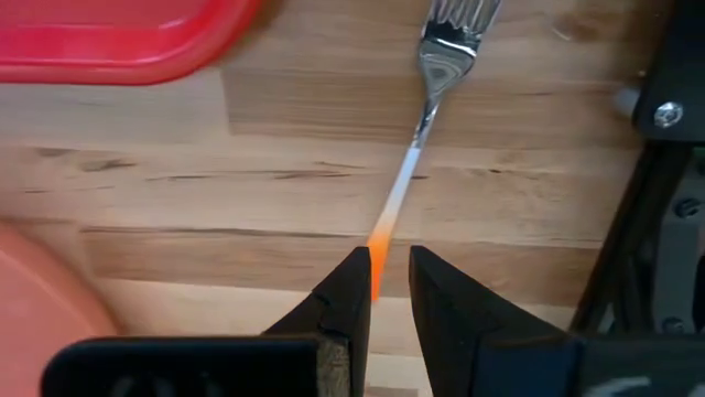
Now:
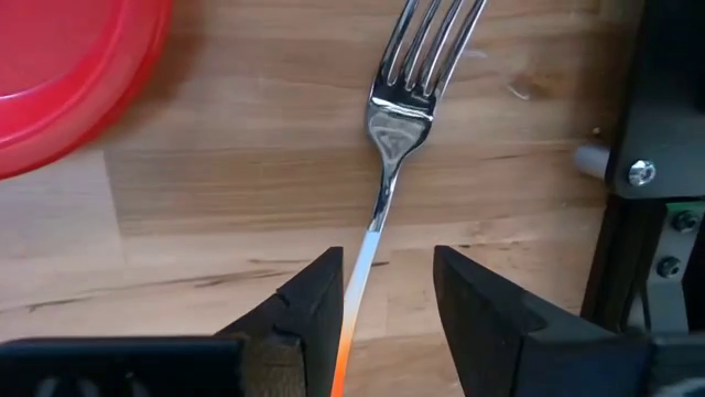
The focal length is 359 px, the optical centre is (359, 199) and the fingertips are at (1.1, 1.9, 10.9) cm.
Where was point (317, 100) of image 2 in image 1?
[379, 35]
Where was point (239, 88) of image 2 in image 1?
[319, 22]
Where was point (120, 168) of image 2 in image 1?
[232, 81]
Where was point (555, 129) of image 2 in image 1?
[595, 70]
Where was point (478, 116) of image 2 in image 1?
[520, 54]
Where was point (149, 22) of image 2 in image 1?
out of view
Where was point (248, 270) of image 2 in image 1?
[319, 169]
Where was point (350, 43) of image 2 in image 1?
out of view
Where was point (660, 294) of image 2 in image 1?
[673, 235]
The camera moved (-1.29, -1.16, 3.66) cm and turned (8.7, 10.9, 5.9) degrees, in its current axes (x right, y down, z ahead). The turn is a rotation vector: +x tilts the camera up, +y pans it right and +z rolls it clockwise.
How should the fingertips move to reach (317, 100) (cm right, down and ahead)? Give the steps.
Match in image 1: (379, 35)
Lens distortion: small
With the camera's turn undone = (379, 35) rotated by (-8.7, -10.9, -5.9) degrees = (298, 98)
Disparity in x = 298 - 317 = -19 px
Pixels from centre = 298 - 359 = -61 px
Depth = (focal length * move right - pixels from centre * move ahead) / disparity = (359 * (-1.29) - (-61) * 3.66) / (-19) = (-463.11 - (-223.26)) / (-19) = -239.85 / (-19) = 12.6 cm
Right of the camera = (x - centre x) * depth / focal length = (317 - 359) * 12.6 / 359 = -1.5 cm
Down from the camera = (y - centre y) * depth / focal length = (100 - 199) * 12.6 / 359 = -3.5 cm
From the fingertips = (right, down, depth) - fingertips = (-1.5, -3.5, 12.6) - (1.1, 1.9, 10.9) = (-2.6, -5.4, 1.7) cm
Between the fingers? no
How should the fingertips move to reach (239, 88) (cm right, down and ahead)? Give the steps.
Match in image 1: (319, 22)
Lens distortion: small
With the camera's turn undone = (319, 22) rotated by (-8.7, -10.9, -5.9) degrees = (237, 88)
Disparity in x = 237 - 239 = -2 px, too small to triangulate
Depth by eye ≈ 12.2 cm
Right of the camera = (x - centre x) * depth / focal length = (239 - 359) * 12.2 / 359 = -4.1 cm
Down from the camera = (y - centre y) * depth / focal length = (88 - 199) * 12.2 / 359 = -3.8 cm
From the fingertips = (right, down, depth) - fingertips = (-4.1, -3.8, 12.2) - (1.1, 1.9, 10.9) = (-5.2, -5.7, 1.3) cm
Between the fingers? no
